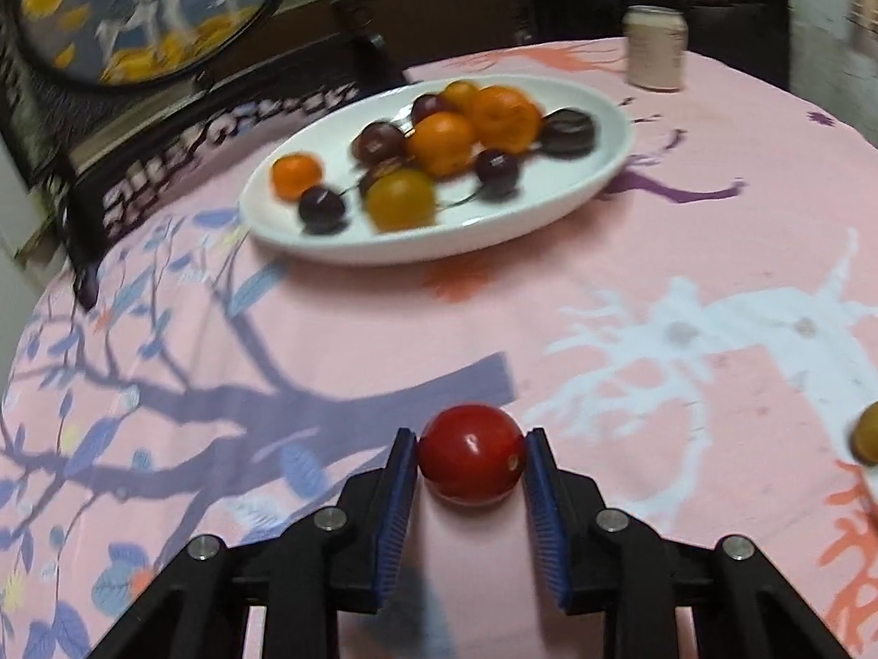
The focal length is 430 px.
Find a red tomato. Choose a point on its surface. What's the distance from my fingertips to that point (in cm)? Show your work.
Where the fingertips would meet: pixel (467, 441), depth ≈ 13.1 cm
Red tomato: pixel (472, 463), depth ≈ 10.8 cm
Forward = object depth − fingertip depth = 10.8 − 13.1 = -2.3 cm
Right of the fingertips ≈ 0.1 cm
Down from the fingertips ≈ 0.0 cm
Straight-line distance = √(forward² + right² + down²) = √((-2.3)² + 0.1² + 0.0²) = 2.3 cm
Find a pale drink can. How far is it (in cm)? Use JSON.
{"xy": [656, 47], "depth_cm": 32.5}
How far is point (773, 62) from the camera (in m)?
1.052
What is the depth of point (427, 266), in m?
0.210
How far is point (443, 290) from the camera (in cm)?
19.8
